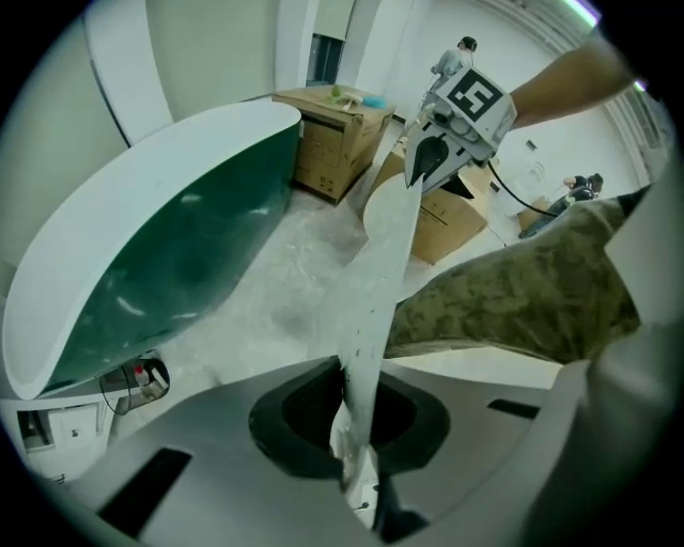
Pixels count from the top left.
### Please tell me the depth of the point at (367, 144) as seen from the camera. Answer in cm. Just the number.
75.1

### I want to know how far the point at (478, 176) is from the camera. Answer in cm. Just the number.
71.0

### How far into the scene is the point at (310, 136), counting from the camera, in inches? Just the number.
25.4

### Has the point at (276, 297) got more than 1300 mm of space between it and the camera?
No.

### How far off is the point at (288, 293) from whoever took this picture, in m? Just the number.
0.747

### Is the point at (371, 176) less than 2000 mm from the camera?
Yes.

